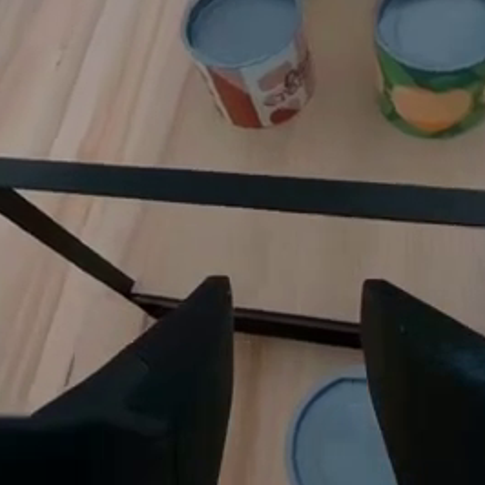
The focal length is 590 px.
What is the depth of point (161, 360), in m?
0.07
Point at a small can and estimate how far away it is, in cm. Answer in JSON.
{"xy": [243, 15], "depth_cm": 31.0}
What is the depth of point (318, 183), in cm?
15.3
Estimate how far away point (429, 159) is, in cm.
31.3
